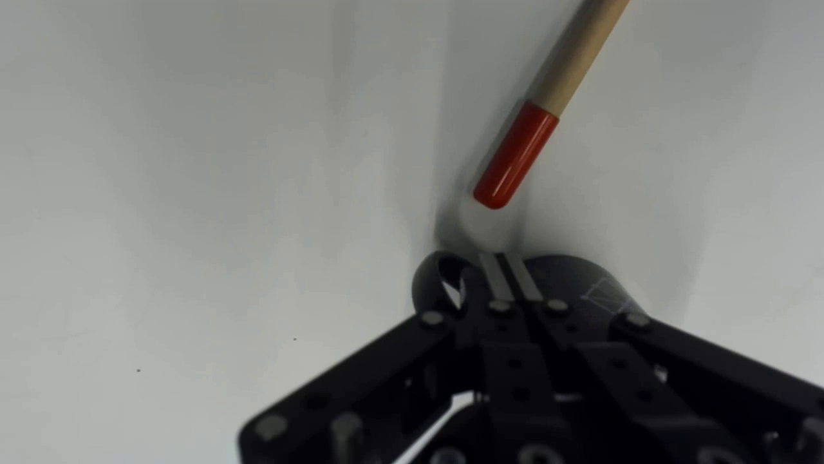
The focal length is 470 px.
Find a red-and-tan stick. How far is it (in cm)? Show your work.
Location: (515, 154)
Edge pixels: (536, 90), (564, 107)
Apparent size = √((564 − 536)² + (107 − 90)²) = 33 px
Physical size ≈ 1.4 cm
Depth = focal length × physical size ÷ apparent size = 470 × 1.4 ÷ 33 = 19.9 cm
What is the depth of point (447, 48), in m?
0.212
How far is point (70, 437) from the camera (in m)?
0.296
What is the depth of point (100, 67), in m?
0.228
